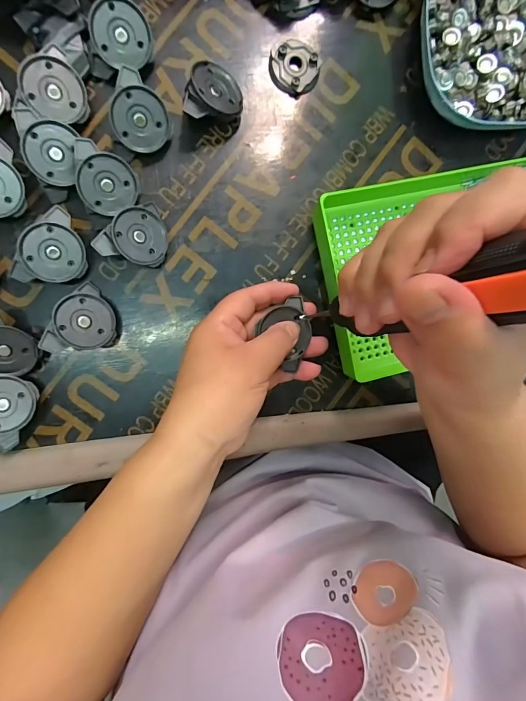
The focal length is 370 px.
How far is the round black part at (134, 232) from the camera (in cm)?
28.3
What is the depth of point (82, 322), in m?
0.28
